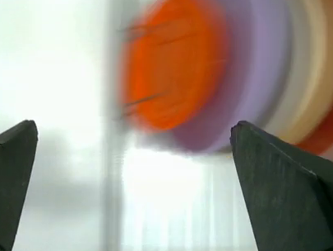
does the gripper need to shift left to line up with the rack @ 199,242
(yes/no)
no

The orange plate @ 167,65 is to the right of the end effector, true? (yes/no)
yes

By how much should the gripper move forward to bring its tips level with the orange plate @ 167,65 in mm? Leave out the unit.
139

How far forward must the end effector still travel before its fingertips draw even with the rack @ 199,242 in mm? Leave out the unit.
26

